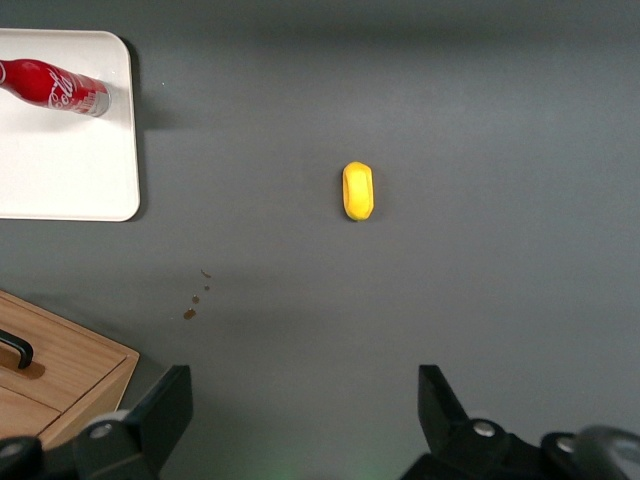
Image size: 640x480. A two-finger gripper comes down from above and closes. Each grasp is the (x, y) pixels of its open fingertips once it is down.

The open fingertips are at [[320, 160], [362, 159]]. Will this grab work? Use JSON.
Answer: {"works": false, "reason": "slips"}

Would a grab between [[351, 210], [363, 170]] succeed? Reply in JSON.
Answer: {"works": false, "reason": "too_narrow"}

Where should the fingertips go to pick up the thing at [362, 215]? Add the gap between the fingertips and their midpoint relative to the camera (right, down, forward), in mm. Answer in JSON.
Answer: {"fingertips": [[336, 192], [377, 189]], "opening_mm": 60, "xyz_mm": [47, -72, 560]}

